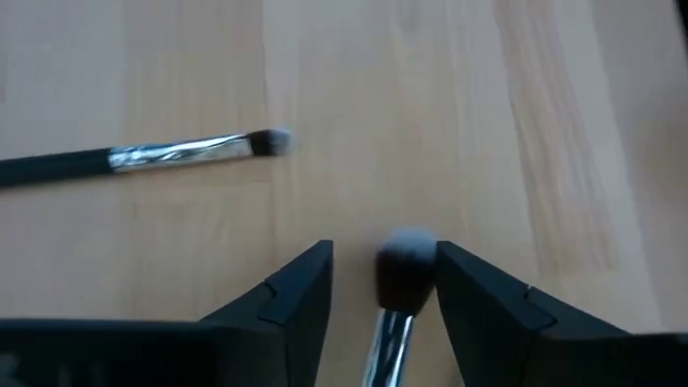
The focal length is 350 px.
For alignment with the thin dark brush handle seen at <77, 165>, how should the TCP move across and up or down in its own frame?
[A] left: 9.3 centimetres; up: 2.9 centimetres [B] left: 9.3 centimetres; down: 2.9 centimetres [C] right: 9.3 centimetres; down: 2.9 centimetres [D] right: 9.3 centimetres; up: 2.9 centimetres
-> A
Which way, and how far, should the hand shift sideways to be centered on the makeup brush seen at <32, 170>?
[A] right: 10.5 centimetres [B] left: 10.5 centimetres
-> B
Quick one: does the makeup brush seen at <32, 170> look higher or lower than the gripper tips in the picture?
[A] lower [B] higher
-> B
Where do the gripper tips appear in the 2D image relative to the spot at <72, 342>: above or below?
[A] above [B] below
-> A
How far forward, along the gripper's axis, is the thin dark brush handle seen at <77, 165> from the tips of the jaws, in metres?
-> 0.006 metres
